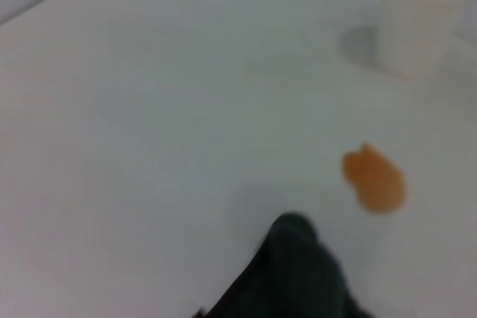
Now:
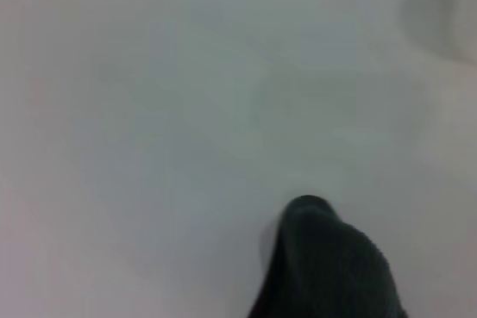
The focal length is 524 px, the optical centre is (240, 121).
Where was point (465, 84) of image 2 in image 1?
[397, 81]
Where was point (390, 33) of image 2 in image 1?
[349, 48]
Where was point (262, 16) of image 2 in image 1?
[261, 33]
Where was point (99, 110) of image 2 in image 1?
[147, 79]
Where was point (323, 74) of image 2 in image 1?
[301, 69]
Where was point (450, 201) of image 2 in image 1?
[381, 143]
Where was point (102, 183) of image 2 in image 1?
[149, 119]
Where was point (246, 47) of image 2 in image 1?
[249, 50]
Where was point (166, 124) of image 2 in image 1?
[193, 89]
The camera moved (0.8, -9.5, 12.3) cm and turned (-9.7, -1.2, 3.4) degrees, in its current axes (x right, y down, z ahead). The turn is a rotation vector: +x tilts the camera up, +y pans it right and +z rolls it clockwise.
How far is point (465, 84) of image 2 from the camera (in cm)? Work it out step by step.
Same point in image 1: (397, 81)
Lens distortion: small
With the camera's turn undone = (397, 81) rotated by (9.7, 1.2, -3.4) degrees = (408, -21)
Disparity in y = -21 − 84 = -105 px
Pixels from centre = -21 − 121 = -142 px
Depth = (focal length × move down − pixels from centre × move ahead) ÷ disparity = (524 × (-9.5) − (-142) × 12.3) ÷ (-105) = (-4978 − (-1746.6)) ÷ (-105) = -3231.4 ÷ (-105) = 30.8 cm
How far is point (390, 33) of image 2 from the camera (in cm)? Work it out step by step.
Same point in image 1: (349, 48)
Lens distortion: small
With the camera's turn undone = (349, 48) rotated by (9.7, 1.2, -3.4) degrees = (358, -53)
Disparity in y = -53 − 33 = -86 px
Pixels from centre = -53 − 121 = -174 px
Depth = (focal length × move down − pixels from centre × move ahead) ÷ disparity = (524 × (-9.5) − (-174) × 12.3) ÷ (-86) = (-4978 − (-2140.2)) ÷ (-86) = -2837.8 ÷ (-86) = 33.0 cm
